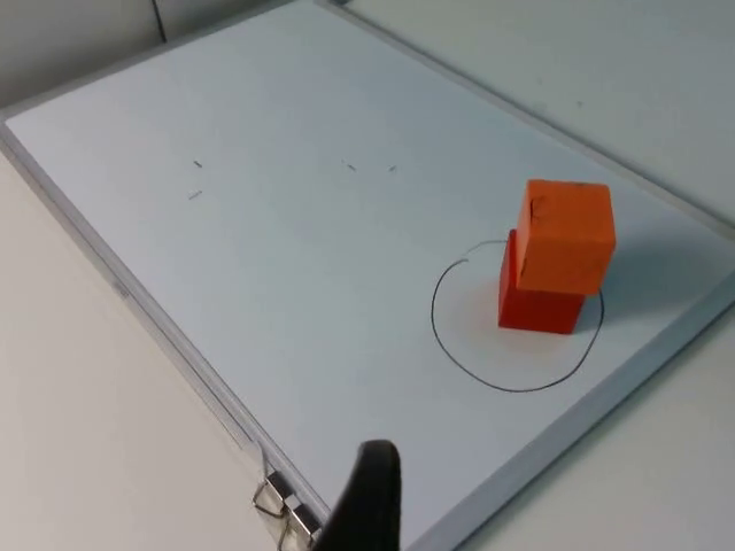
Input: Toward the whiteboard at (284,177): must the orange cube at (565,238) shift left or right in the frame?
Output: left
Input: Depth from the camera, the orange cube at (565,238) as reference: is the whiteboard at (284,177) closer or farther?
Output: farther
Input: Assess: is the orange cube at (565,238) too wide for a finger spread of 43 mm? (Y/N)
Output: Y
